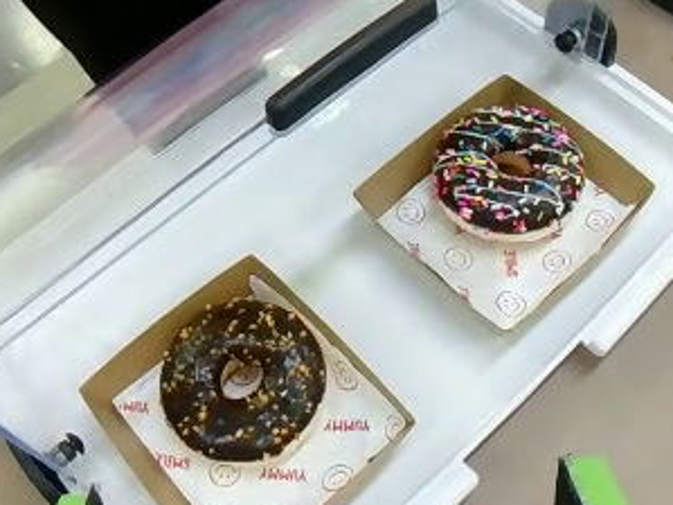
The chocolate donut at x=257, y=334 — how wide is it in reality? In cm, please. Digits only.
9.2
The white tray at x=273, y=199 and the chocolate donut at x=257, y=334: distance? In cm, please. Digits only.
11.7
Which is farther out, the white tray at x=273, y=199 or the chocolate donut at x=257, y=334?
white tray
